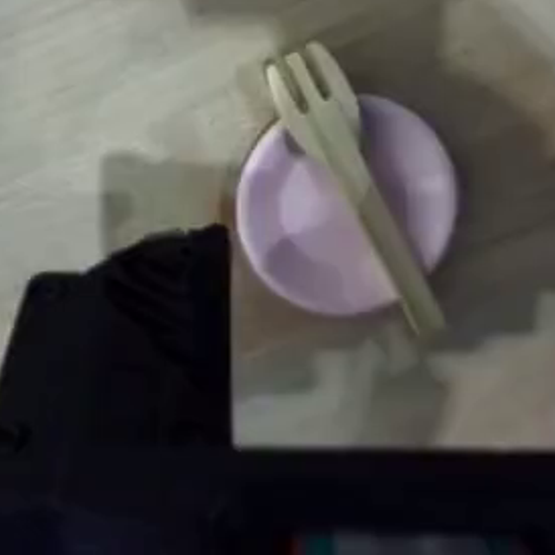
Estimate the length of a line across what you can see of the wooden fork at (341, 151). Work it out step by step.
Actual size ≈ 11.2 cm
Endpoints: (287, 52), (438, 330)
Size in pixels = sqrt((438 - 287)^2 + (330 - 52)^2) = 316 px
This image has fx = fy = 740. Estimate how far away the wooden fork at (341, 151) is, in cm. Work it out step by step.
Depth = focal length * actual size / size in pixels = 740 * 11.2 / 316 = 26.2 cm
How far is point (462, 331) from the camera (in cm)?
28.6
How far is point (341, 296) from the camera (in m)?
0.268
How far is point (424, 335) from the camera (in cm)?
28.5
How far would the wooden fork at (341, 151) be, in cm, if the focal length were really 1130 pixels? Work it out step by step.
Depth = focal length * actual size / size in pixels = 1130 * 11.2 / 316 = 40.1 cm
